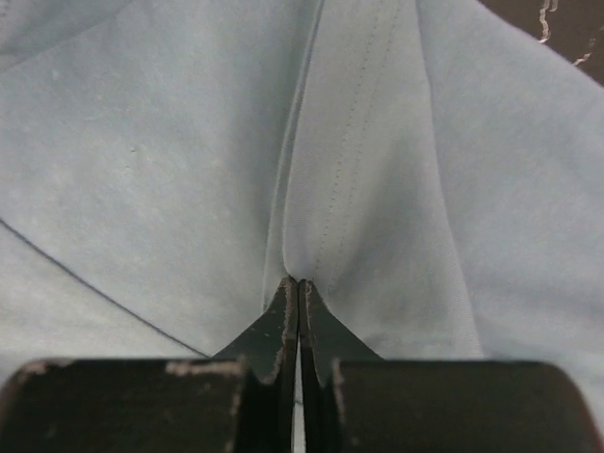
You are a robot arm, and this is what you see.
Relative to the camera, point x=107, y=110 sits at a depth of 14.2 centimeters.
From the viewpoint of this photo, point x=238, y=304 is 15.1 centimeters away.
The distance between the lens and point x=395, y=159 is 14.1 centimeters.
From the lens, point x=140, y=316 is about 15.0 centimeters away.
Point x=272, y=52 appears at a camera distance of 14.2 centimeters.
